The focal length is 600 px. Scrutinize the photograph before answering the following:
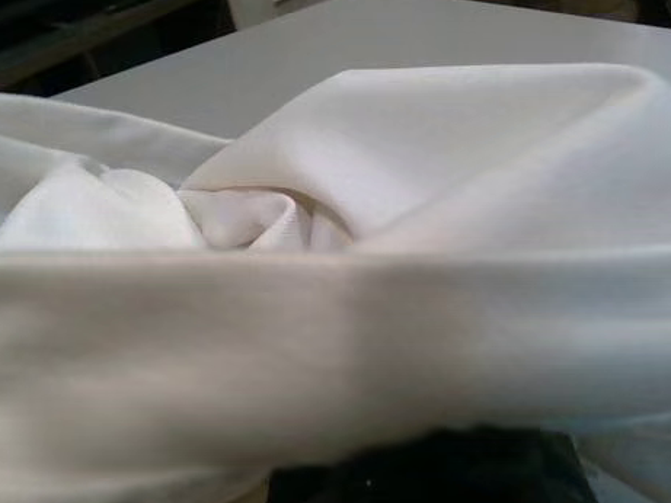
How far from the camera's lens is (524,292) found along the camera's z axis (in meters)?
0.06

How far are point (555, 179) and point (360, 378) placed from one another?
31mm

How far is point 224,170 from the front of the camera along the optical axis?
0.10 metres

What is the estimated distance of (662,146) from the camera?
0.221 ft

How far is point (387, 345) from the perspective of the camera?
0.06 metres

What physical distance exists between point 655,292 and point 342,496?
4.0cm

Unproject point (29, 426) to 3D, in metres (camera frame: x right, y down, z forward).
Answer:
(-0.033, 0.019, 0.064)

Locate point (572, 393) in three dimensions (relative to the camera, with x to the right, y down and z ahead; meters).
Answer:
(0.025, 0.015, 0.061)

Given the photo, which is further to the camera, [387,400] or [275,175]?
[275,175]

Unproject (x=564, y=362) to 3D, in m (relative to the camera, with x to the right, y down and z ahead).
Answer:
(0.024, 0.012, 0.061)

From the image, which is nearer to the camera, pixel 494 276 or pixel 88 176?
pixel 494 276

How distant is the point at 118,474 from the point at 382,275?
0.04 meters

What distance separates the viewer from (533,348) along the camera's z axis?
6.1cm

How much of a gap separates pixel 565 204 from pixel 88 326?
0.05 meters

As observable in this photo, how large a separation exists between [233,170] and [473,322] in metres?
0.05

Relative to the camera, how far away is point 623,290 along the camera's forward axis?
0.06m

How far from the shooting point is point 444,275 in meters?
0.06

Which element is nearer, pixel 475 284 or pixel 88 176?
pixel 475 284

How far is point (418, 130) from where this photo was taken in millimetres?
80

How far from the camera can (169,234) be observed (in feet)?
0.29
